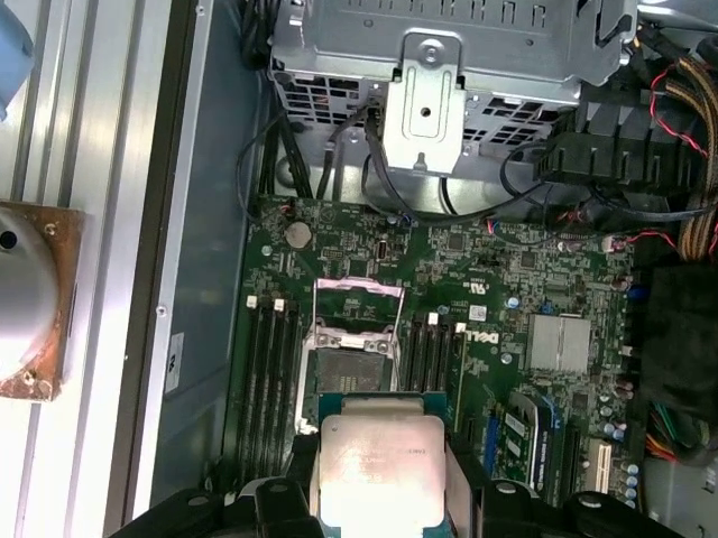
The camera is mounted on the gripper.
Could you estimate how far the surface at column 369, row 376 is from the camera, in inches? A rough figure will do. 13
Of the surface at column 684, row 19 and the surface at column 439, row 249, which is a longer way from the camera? surface at column 439, row 249
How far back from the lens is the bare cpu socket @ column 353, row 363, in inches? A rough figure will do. 13
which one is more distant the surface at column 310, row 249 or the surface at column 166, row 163 surface at column 310, row 249
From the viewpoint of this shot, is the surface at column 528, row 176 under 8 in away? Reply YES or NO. NO
